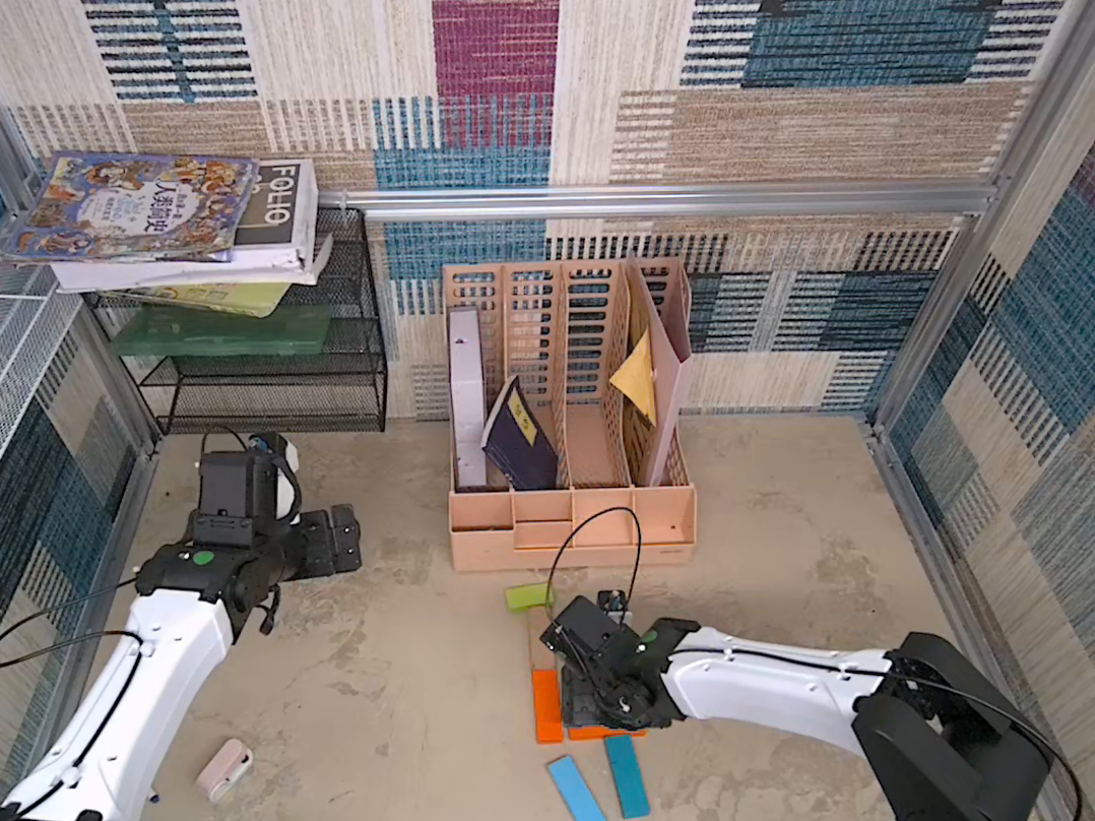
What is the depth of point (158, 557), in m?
0.586
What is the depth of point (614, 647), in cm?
72.6
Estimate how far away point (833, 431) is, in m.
1.226
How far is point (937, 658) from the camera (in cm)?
50.0
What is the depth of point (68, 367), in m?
1.062
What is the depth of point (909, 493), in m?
1.195
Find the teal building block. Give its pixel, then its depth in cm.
(621, 752), 89.7 cm
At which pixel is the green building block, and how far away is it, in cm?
(520, 593), 103.4 cm
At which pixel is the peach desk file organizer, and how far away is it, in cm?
(566, 436), 119.1 cm
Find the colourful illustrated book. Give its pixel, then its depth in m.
(139, 207), 0.834 m
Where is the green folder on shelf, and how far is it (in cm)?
(142, 331), 100.9 cm
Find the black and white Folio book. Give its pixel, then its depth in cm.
(280, 237), 81.0 cm
